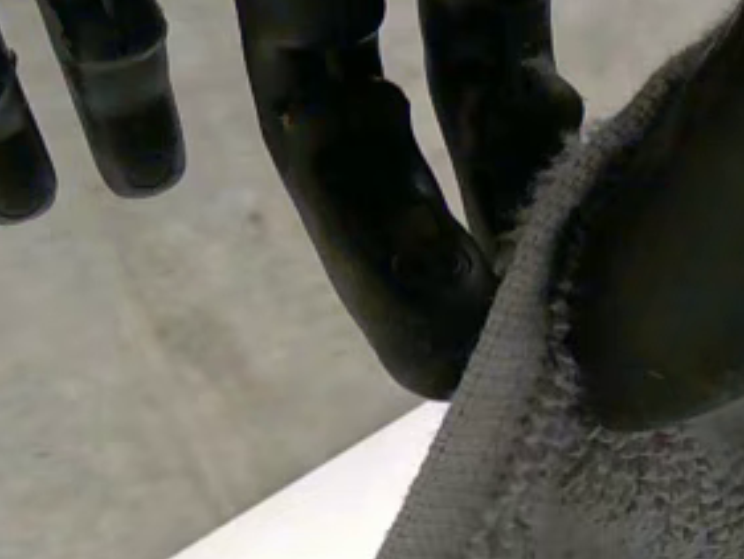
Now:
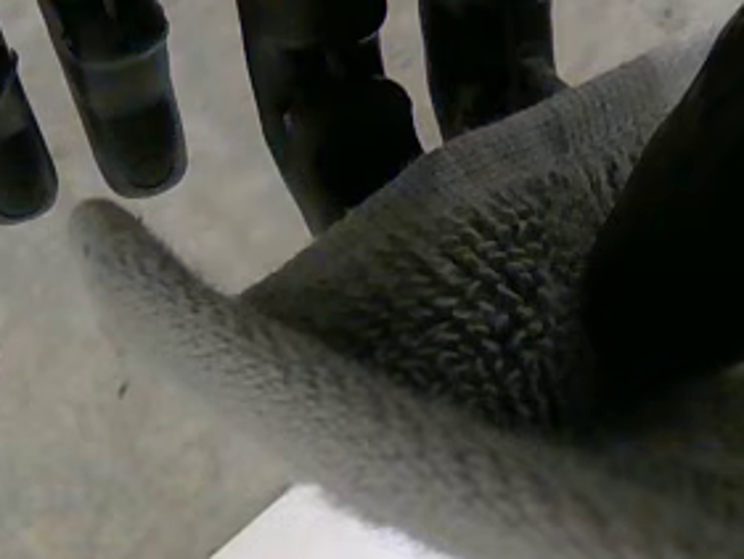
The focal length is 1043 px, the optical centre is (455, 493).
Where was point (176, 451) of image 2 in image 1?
out of view
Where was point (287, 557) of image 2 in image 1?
out of view
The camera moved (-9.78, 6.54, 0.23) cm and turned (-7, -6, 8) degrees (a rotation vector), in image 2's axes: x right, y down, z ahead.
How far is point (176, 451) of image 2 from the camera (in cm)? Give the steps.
Same point in image 1: out of view, so can't triangulate
Estimated depth: about 56.5 cm
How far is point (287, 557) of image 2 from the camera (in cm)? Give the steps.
Same point in image 1: out of view, so can't triangulate
Estimated depth: about 49.3 cm
